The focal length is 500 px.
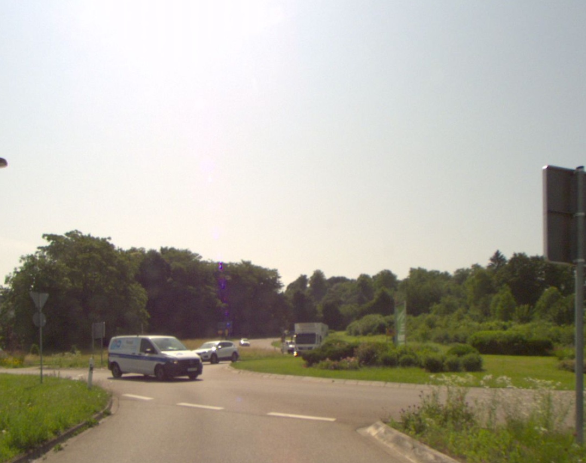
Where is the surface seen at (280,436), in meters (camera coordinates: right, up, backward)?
(-0.22, -3.56, -8.22)

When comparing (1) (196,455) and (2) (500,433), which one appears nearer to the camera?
(1) (196,455)

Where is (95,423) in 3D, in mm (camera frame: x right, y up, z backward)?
(-3963, -3735, -8916)

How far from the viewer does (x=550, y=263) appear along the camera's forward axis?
238 inches

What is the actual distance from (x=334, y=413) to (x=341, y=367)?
1114 centimetres

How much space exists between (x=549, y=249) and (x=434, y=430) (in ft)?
9.12

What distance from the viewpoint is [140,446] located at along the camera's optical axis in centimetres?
732

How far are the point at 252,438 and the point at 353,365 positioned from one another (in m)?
14.3

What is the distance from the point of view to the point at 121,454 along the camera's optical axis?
6775 mm

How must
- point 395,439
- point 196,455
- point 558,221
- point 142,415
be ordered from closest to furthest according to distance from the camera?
point 558,221
point 196,455
point 395,439
point 142,415

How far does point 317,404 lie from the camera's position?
39.8ft

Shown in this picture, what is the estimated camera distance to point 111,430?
8.62 metres

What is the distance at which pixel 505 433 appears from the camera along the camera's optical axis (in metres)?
7.39

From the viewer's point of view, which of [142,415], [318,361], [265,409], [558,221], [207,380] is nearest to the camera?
[558,221]

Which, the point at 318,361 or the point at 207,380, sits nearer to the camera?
the point at 207,380

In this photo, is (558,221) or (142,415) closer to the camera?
(558,221)

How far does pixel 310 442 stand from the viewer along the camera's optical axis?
7758mm

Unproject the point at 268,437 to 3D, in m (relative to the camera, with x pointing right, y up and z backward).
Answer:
(-0.45, -3.56, -8.15)

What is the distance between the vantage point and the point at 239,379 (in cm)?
1974

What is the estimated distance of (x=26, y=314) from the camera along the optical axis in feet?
240

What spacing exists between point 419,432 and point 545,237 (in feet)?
10.9

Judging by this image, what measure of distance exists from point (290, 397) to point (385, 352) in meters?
9.93

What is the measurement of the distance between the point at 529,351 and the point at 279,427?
2935 cm
